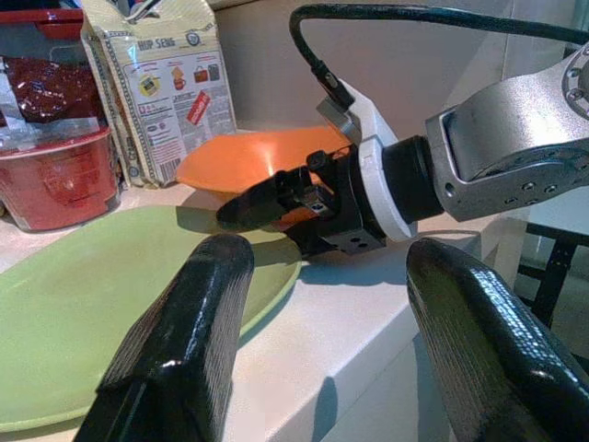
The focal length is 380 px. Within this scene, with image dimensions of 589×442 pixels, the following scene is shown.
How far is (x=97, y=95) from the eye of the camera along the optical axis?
445 mm

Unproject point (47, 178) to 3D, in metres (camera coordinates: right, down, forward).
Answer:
(-0.237, -0.039, 0.353)

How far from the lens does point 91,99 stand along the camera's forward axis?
1.452 ft

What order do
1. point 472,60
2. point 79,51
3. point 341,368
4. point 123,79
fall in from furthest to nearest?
1. point 79,51
2. point 123,79
3. point 472,60
4. point 341,368

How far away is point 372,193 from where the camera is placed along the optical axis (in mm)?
197

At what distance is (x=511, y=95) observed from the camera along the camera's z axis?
0.540ft

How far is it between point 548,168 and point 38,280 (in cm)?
33.0

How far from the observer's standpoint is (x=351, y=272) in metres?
0.26

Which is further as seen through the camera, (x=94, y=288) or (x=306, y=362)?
(x=94, y=288)

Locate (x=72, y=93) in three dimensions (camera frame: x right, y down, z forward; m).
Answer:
(-0.263, -0.147, 0.436)

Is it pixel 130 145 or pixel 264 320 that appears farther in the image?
pixel 130 145

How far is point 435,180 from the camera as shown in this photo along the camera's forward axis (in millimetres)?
193

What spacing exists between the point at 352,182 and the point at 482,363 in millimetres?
150

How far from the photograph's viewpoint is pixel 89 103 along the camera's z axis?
44.2 centimetres

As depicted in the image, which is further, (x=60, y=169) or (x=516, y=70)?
(x=60, y=169)

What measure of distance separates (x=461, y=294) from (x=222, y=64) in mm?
476

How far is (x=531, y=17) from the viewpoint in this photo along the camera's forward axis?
11.04 inches

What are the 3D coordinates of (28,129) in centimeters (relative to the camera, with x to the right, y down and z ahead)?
(-30.4, -10.1, 42.1)

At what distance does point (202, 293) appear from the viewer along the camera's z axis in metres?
0.07

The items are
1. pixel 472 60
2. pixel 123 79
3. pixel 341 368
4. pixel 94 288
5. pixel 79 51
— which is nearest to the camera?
pixel 341 368

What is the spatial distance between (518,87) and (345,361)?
15.3cm

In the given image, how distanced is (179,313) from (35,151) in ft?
1.16

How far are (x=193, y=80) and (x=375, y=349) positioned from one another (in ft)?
1.26
